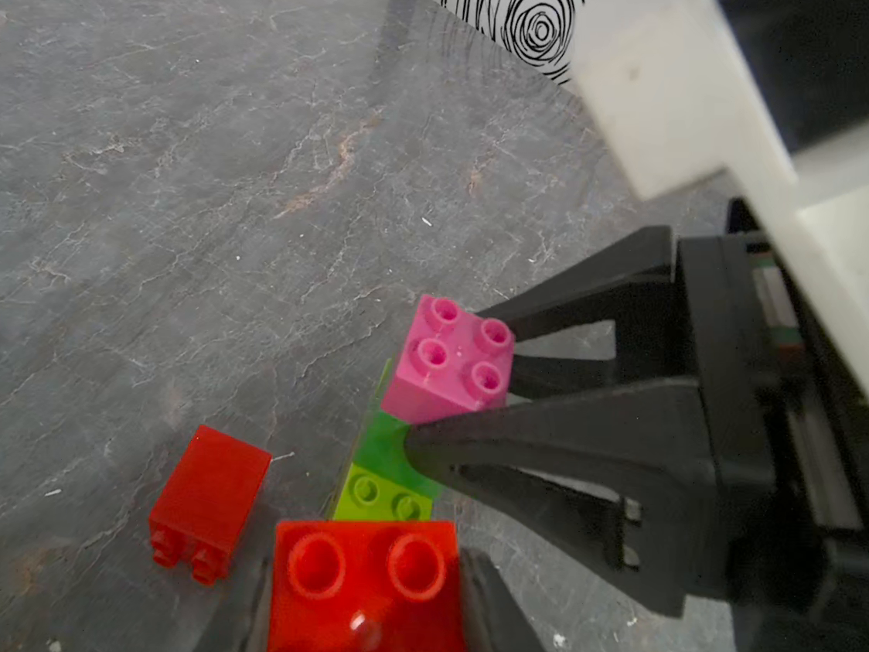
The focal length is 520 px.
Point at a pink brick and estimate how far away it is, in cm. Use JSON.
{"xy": [452, 376], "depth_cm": 14.7}
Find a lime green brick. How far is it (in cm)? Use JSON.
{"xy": [375, 498], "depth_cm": 16.4}
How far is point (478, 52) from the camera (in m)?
0.618
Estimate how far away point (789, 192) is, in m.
0.077
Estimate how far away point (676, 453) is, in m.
0.104
